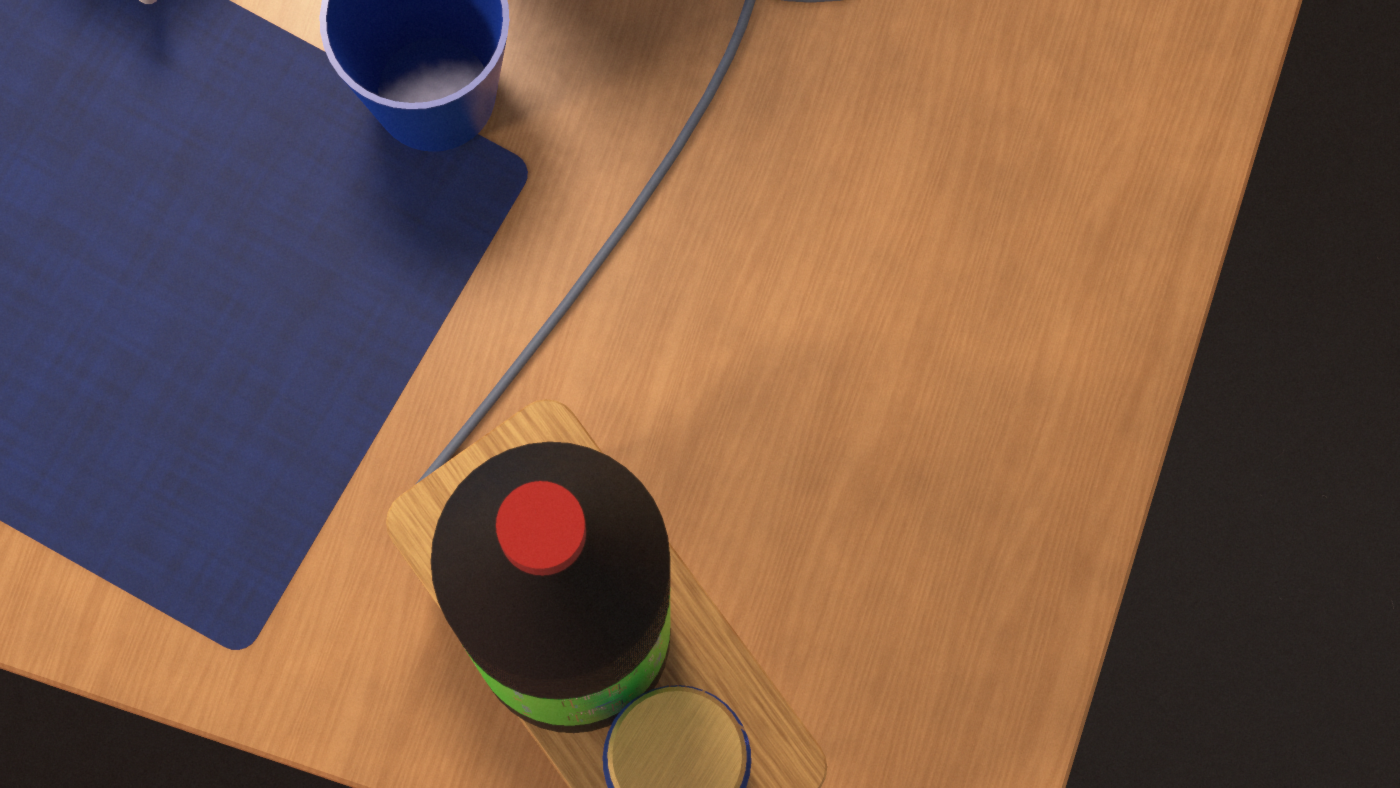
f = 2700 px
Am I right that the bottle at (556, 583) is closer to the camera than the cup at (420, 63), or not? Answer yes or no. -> Yes.
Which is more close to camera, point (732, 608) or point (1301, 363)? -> Point (732, 608).
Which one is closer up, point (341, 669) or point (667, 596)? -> Point (667, 596).
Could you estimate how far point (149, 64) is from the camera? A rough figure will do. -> About 136 centimetres.
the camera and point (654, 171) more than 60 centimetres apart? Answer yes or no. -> Yes.
